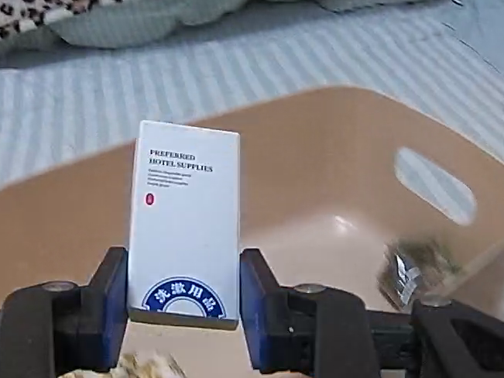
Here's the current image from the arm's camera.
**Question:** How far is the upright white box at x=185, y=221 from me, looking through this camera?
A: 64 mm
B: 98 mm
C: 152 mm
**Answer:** C

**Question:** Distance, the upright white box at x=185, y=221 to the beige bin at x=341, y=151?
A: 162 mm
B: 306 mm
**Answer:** B

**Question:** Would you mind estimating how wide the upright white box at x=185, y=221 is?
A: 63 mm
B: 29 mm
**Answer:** B

